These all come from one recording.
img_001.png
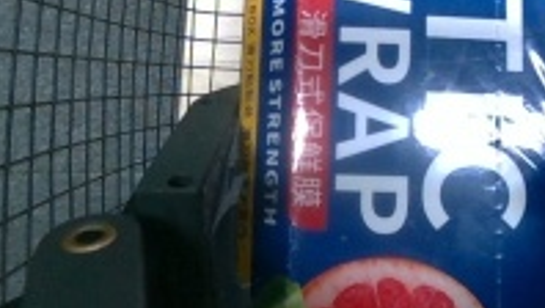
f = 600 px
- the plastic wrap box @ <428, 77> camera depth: 80mm
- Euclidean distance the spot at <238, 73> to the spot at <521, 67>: 242mm
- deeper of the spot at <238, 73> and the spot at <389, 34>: The spot at <238, 73>
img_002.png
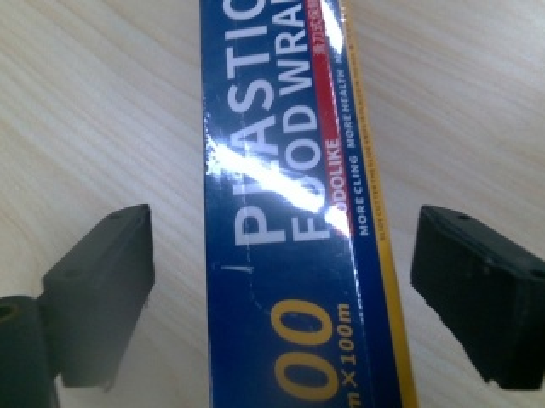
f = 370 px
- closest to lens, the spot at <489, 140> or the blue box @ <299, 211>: The blue box @ <299, 211>
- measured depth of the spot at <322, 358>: 90mm
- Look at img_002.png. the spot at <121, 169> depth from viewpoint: 157mm
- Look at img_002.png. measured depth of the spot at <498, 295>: 71mm
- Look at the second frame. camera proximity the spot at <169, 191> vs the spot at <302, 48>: The spot at <302, 48>
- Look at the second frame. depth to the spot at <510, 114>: 168mm
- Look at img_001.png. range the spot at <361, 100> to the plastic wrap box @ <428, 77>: 10mm
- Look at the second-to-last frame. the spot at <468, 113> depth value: 79mm
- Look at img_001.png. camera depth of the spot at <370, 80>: 80mm
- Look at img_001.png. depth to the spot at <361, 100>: 80mm
